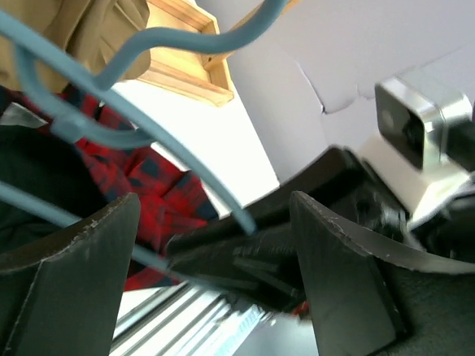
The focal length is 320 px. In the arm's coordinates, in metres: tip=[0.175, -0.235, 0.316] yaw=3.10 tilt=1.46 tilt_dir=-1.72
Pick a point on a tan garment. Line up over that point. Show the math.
Tan garment: pixel (87, 8)
Where the gripper would land: (23, 275)
Gap right in the image ~ -0.039 m (measured parallel to the ground, though from here the point appears right of the landing spot)
Gap up in the image ~ 0.273 m
Image right, in the arm's axes = (cos(yaw), sin(yaw)) = (cos(3.10), sin(3.10)) = (-0.999, 0.042)
Image up, in the arm's axes = (-sin(yaw), cos(yaw)) = (-0.042, -0.999)
Move = gap right * image right + gap up * image up = -0.039 * (-0.999, 0.042) + 0.273 * (-0.042, -0.999) = (0.027, -0.274) m
Goal = tip + move = (0.175, -0.235) + (0.027, -0.274) = (0.202, -0.509) m
Distance to move = sqrt(0.027**2 + (-0.274)**2) = 0.275 m
Lined up before moving (within 0.02 m)? 0.275 >= 0.02, so no
